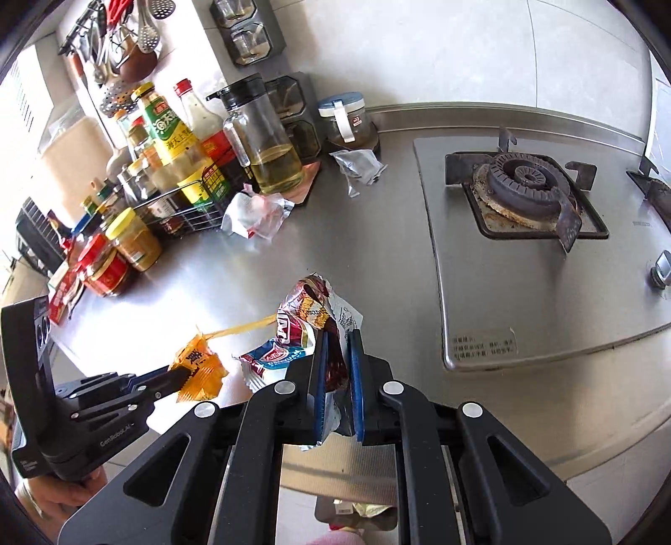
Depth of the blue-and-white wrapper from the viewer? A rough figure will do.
133 mm

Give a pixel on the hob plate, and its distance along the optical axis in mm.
[545, 294], 168 mm

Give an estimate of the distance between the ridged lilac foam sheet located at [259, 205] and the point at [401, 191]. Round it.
I can't tell, because I don't see any ridged lilac foam sheet.

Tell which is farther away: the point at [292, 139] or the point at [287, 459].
the point at [292, 139]

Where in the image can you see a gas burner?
[524, 185]

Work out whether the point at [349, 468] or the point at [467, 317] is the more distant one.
the point at [467, 317]

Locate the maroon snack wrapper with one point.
[310, 310]

